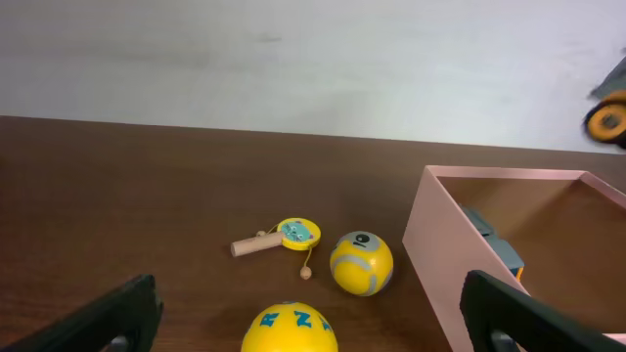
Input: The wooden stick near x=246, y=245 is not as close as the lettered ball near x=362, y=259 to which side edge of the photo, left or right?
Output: right
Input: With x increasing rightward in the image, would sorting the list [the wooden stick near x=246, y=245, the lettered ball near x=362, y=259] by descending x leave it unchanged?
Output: no
